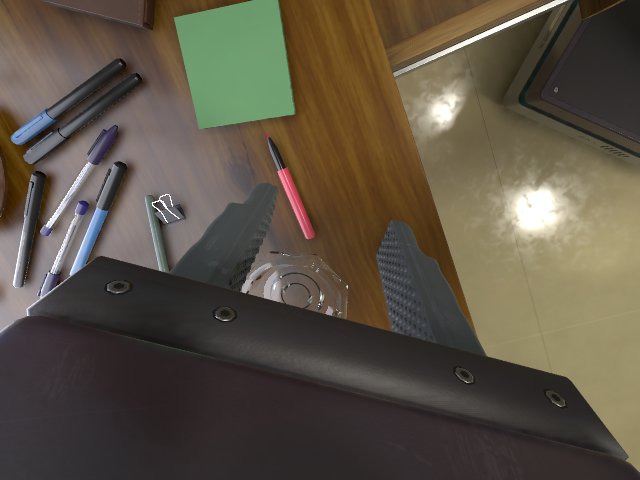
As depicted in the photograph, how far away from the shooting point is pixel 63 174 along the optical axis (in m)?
0.310

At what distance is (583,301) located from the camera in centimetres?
105.2

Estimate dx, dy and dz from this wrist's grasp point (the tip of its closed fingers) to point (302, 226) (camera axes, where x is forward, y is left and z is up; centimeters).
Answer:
(10.1, 2.0, 0.2)

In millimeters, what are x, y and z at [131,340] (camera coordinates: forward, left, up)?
(56, 30, -16)

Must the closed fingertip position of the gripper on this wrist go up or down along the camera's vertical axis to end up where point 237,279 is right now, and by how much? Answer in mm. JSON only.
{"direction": "down", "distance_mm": 22}

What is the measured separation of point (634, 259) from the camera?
3.268 ft

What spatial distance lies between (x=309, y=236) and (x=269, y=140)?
8.3cm

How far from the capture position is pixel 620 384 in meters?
1.119

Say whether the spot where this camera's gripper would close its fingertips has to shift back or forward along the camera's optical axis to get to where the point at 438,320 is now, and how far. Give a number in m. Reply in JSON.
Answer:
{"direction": "back", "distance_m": 0.078}

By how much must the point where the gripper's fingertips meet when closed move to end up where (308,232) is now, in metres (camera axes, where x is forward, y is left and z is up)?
(0.102, 0.015, -0.003)

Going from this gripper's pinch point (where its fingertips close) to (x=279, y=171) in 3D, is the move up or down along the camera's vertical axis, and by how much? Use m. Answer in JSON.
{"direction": "up", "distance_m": 0.045}

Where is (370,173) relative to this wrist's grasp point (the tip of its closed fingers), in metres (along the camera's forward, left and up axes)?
(0.089, -0.035, 0.044)

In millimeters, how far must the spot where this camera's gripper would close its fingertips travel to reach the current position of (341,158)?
105

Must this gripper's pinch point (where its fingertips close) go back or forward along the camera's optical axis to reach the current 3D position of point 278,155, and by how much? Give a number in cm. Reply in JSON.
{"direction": "forward", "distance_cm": 8.7}

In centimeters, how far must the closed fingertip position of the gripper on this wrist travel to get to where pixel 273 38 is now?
15.5

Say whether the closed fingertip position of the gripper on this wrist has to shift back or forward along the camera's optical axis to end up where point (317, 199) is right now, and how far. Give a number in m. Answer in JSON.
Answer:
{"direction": "forward", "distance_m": 0.101}

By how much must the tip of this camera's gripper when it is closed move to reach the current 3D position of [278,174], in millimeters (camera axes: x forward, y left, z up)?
(92, 38, 43)

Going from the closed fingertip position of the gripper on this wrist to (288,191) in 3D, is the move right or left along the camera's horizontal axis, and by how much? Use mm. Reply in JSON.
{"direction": "left", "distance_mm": 30}
